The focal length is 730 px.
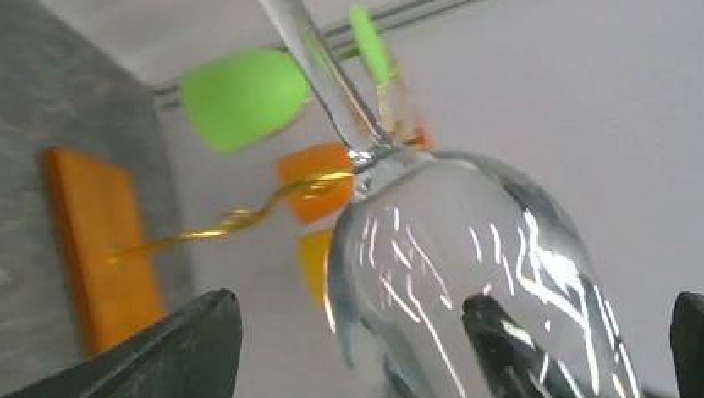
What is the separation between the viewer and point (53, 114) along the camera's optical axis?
0.786m

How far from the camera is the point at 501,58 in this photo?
99.5 centimetres

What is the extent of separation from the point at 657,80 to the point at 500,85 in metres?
0.210

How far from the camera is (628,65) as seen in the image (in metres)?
0.942

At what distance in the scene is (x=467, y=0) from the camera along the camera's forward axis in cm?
102.0

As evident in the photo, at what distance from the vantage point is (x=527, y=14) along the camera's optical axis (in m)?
1.002

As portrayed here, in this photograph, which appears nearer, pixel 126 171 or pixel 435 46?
pixel 126 171

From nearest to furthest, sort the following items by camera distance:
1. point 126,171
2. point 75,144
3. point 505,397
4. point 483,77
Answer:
1. point 505,397
2. point 75,144
3. point 126,171
4. point 483,77

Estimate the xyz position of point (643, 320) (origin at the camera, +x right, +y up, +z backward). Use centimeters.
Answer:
(35.6, -14.9, -84.7)

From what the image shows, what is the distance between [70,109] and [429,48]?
46.5 centimetres

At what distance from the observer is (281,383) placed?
945mm

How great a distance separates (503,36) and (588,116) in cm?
16.6

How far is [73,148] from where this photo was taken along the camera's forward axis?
80.1cm

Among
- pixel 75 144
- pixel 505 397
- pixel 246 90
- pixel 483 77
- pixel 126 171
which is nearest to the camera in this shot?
pixel 505 397

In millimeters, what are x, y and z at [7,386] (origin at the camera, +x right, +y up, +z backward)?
(-254, -142, -589)

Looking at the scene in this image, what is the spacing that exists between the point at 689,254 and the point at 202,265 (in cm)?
62.5

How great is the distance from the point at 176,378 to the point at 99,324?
2.016ft

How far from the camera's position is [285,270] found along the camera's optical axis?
99.0 centimetres

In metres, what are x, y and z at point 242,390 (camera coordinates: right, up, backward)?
(-0.134, -0.243, -0.954)

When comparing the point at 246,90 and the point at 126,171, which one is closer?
the point at 246,90

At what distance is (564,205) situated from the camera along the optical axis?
3.000ft

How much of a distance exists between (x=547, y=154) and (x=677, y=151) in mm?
168

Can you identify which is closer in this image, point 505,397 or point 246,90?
point 505,397
